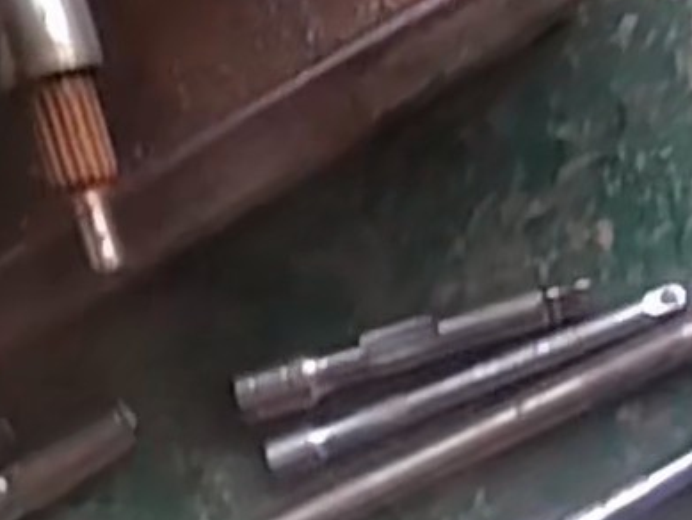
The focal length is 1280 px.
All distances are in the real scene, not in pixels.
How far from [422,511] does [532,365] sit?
0.07 m

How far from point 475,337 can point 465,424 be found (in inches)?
1.19

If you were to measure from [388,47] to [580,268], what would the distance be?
0.441ft

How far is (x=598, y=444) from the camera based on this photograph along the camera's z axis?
0.45 metres

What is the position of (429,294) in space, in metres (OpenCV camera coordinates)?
(0.029, 0.012, 0.450)

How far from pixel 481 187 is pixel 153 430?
0.14 meters

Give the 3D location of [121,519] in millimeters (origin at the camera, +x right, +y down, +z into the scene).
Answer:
(-80, 92, 452)

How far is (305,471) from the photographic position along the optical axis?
0.44m

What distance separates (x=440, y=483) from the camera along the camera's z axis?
442mm

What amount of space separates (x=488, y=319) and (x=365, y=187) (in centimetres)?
6.2

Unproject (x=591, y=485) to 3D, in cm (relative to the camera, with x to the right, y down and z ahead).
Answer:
(8.5, 7.9, 45.1)

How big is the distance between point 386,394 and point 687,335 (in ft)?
0.34

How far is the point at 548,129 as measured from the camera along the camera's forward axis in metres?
0.44

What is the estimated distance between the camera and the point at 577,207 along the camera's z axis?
17.38 inches

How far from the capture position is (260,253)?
449 mm

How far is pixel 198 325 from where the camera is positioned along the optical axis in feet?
1.48

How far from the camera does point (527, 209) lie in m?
0.44

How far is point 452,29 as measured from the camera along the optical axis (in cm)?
34.2
